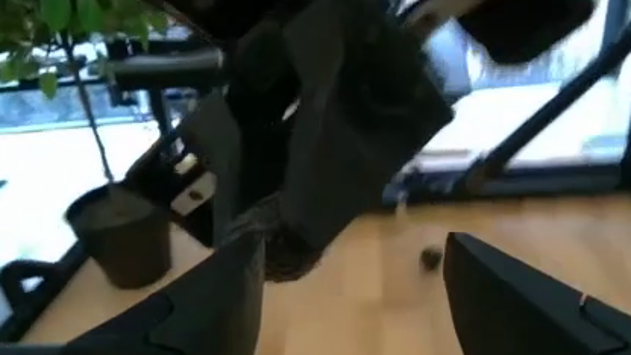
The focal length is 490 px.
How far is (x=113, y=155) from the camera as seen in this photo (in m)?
3.25

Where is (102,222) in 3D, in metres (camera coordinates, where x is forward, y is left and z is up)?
(0.547, 0.238, -0.050)

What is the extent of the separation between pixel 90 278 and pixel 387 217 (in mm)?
392

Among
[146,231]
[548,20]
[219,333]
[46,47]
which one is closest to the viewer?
[219,333]

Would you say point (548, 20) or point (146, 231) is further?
point (146, 231)

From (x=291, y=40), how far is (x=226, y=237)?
0.228 ft

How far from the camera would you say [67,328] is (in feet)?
1.77

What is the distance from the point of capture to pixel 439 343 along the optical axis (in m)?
0.46

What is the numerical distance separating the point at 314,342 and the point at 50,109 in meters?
3.68

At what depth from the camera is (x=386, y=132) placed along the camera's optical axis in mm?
162

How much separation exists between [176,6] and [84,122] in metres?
3.78

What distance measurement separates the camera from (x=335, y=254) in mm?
608

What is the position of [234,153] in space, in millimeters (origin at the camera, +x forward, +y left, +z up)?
(168, 28, 8)

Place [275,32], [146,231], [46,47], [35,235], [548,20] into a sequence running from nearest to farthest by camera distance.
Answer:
[548,20] → [275,32] → [46,47] → [146,231] → [35,235]

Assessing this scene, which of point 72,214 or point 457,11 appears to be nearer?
point 457,11

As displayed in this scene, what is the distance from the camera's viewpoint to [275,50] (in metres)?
0.18

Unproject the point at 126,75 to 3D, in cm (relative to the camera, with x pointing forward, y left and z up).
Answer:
(103.7, 40.2, 21.8)

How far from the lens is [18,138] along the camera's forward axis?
3.70 m

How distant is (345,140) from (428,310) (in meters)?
0.40

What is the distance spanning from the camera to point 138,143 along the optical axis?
10.931 ft

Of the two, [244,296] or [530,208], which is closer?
[244,296]

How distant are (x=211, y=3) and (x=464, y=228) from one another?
0.51 m

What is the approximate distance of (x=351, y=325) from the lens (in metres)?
0.50
